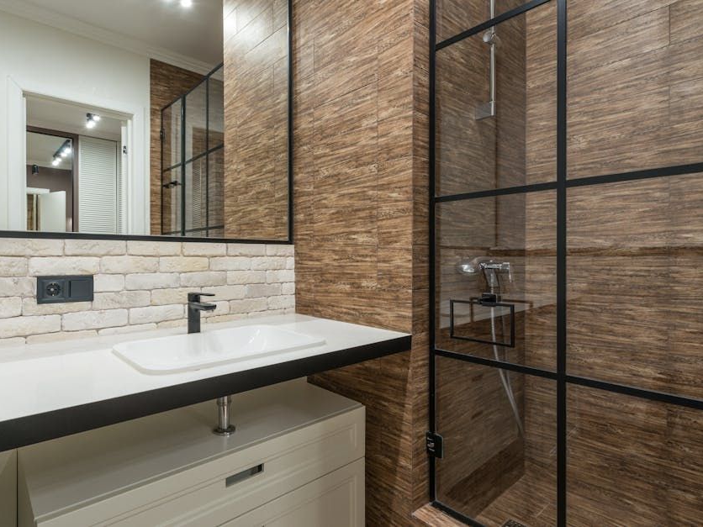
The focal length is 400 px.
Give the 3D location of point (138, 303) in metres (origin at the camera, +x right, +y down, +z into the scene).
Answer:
(-0.81, 0.15, 1.43)

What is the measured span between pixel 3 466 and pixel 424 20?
2.13 m

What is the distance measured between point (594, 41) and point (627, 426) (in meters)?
1.12

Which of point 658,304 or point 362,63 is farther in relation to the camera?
point 362,63

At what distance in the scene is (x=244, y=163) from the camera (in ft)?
6.05

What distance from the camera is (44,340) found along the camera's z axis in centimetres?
121

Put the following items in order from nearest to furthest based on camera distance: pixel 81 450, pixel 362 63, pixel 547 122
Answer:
pixel 81 450 → pixel 547 122 → pixel 362 63

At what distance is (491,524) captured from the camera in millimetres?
1502

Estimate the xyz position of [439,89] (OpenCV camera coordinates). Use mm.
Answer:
(326, -671, 1598)

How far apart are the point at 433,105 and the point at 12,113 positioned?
4.86 feet

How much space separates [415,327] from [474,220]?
0.45 metres

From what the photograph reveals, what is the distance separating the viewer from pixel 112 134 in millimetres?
1406

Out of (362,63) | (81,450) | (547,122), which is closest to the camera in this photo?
(81,450)

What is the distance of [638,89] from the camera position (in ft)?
4.01

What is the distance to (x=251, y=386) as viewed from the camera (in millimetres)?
1035

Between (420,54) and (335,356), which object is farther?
(420,54)

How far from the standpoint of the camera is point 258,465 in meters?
1.22

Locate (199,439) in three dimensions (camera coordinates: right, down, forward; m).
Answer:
(-0.48, 0.56, 1.21)

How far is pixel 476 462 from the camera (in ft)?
5.16

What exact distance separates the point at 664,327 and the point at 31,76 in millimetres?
2059

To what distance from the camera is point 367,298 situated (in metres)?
1.69

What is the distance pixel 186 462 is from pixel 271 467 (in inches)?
11.2
